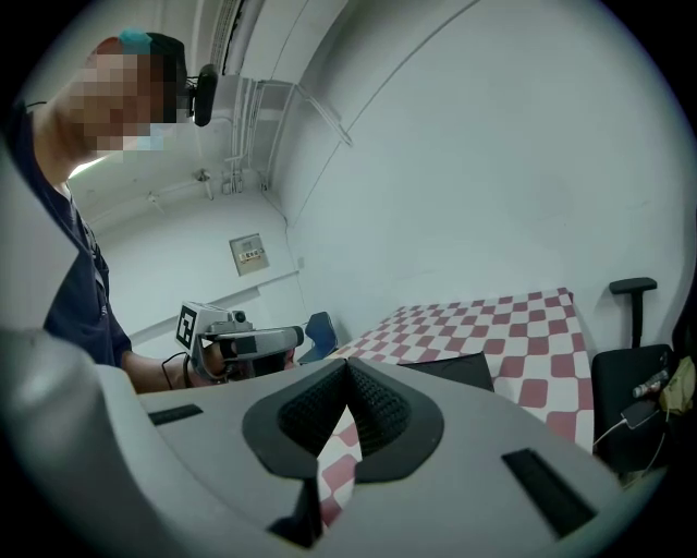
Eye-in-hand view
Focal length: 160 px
Q: Depth to the spot at (487, 359), please. Reply in plain English.
A: The spot at (487, 359) appears at a camera distance of 1.2 feet.
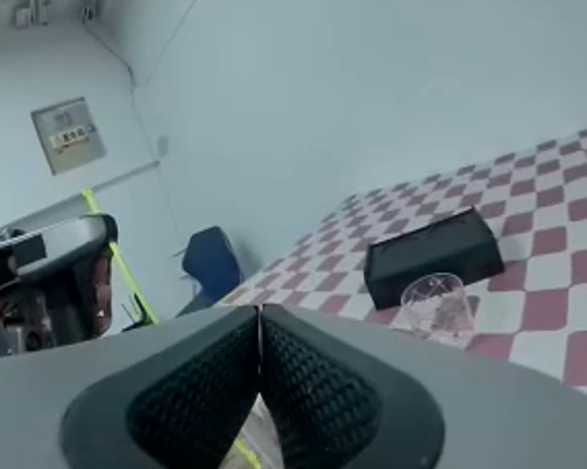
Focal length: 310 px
Q: Depth to the spot at (52, 172), please. Reply in plain English.
A: The spot at (52, 172) appears at a camera distance of 6.3 feet.
